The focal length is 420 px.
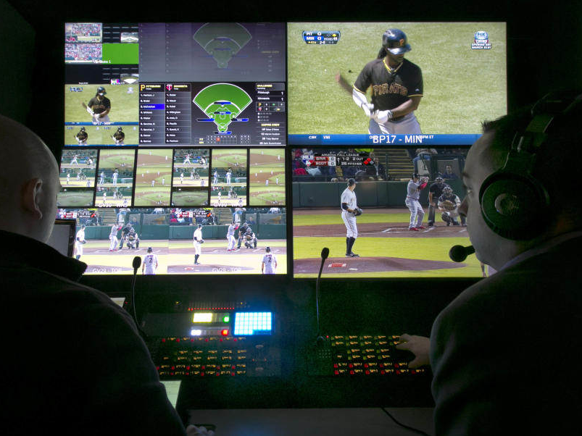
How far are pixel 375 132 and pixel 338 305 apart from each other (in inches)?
31.5

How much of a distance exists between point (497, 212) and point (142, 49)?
170 centimetres

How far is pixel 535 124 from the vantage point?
2.55ft

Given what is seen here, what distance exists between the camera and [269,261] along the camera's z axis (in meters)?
1.84

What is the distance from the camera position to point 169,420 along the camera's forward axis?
2.49ft

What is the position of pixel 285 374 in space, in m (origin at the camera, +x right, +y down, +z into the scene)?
(-0.02, 0.56, 1.50)

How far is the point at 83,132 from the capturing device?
1895mm

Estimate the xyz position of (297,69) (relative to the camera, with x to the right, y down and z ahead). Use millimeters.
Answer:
(29, -681, 1935)

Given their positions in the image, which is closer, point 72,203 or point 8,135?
point 8,135

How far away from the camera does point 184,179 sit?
1.88m

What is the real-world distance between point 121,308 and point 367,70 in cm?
156

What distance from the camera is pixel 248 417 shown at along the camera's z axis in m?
1.45

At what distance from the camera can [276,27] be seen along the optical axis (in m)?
1.94

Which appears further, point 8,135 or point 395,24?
point 395,24

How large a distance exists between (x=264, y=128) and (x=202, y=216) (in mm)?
489

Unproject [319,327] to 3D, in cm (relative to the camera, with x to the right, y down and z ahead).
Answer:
(12, 45, 172)

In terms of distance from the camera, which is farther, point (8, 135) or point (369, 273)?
point (369, 273)

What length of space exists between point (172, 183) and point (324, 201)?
2.25 feet

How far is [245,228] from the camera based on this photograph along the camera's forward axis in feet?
6.05

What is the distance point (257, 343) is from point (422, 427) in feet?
2.01

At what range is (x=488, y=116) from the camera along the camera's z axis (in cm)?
195
